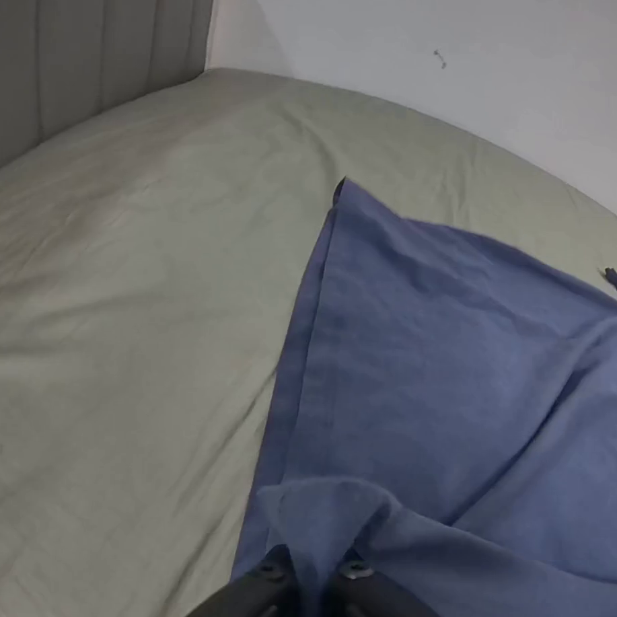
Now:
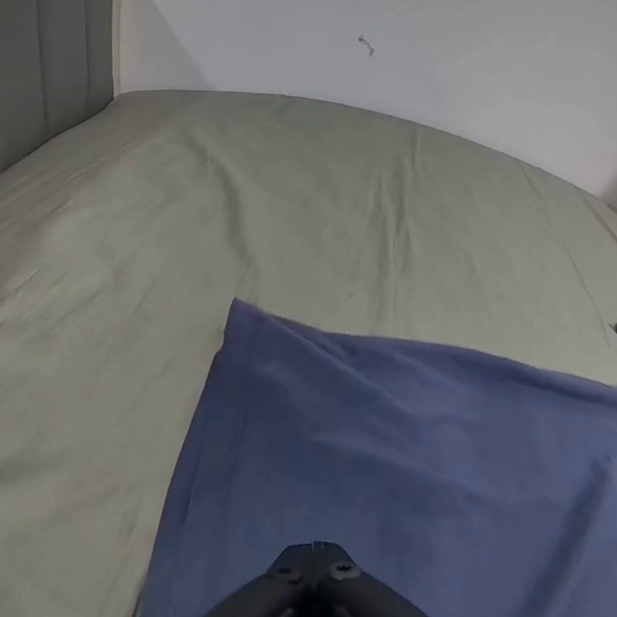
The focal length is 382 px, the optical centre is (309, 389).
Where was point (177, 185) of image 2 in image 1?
[280, 142]
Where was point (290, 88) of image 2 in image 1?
[366, 87]
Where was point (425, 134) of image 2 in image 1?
[484, 145]
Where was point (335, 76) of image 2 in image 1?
[409, 82]
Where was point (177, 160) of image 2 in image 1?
[276, 125]
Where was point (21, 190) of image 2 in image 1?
[134, 123]
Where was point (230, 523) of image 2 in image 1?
[336, 357]
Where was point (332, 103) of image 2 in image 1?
[403, 106]
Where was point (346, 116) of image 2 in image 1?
[415, 118]
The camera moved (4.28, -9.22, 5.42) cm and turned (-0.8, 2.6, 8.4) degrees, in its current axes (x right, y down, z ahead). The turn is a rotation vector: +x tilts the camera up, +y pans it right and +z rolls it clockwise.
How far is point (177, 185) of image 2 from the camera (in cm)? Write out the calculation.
Same point in image 1: (280, 142)
Lens distortion: too large to triangulate
Depth ≈ 37.8 cm
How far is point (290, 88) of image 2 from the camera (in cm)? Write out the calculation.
Same point in image 1: (366, 87)
Lens distortion: too large to triangulate
Depth ≈ 72.6 cm
